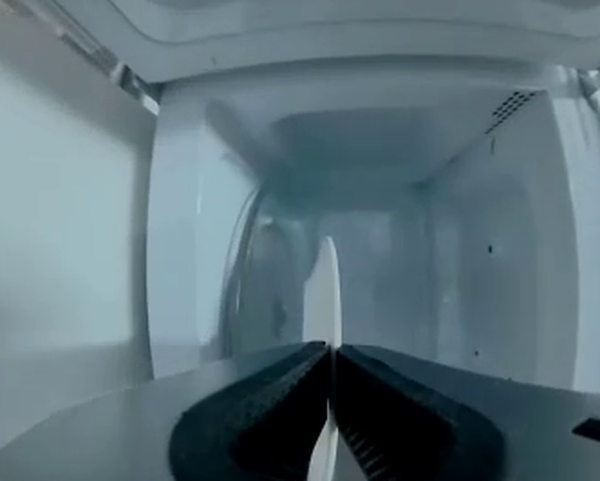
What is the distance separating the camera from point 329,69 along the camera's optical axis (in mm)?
107

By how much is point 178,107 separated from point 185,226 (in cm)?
6.2

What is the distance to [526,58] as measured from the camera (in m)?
0.078

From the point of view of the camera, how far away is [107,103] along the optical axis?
10.7 cm

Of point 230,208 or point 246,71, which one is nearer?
point 246,71

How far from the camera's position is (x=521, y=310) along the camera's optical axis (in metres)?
0.156

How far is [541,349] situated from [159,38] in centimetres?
26.2

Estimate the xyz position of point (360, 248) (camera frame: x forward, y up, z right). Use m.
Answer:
(0.352, -0.011, 0.079)

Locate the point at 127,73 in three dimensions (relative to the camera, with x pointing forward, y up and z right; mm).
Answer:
(108, 78, -86)

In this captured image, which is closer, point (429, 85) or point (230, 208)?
point (429, 85)

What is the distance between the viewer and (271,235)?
23.6 centimetres

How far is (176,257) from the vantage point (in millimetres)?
134

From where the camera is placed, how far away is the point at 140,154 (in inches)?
5.27

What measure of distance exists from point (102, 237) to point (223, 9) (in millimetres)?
108

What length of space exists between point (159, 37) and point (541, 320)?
25.1cm

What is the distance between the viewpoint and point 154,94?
0.123 metres

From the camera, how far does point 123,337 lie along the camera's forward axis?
123mm

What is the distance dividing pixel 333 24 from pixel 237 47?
40mm

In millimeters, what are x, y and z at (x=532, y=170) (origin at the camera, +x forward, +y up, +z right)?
(127, 39, 139)

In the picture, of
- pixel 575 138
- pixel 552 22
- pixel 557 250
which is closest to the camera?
pixel 552 22

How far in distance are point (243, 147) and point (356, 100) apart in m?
0.079

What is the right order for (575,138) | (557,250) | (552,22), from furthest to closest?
(557,250) > (575,138) > (552,22)

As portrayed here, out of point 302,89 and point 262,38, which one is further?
point 302,89
